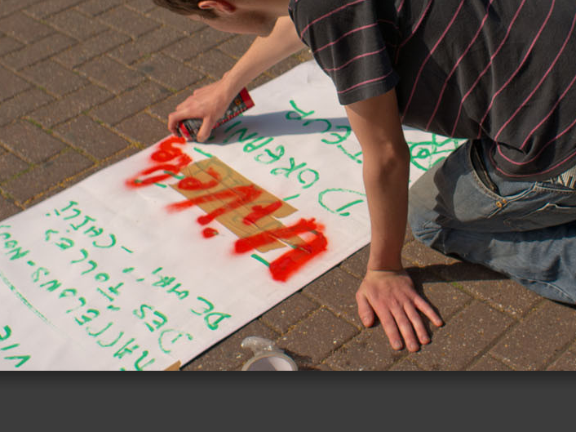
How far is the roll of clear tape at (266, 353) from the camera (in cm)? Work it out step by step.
Opposite edges: (241, 368), (299, 369)
Actual size: about 14.6 cm
Apparent size = sqrt((299 - 241)^2 + (369 - 368)^2) = 58 px
Focal length: about 1090 px
Depth = focal length * actual size / apparent size = 1090 * 14.6 / 58 = 274.4 cm
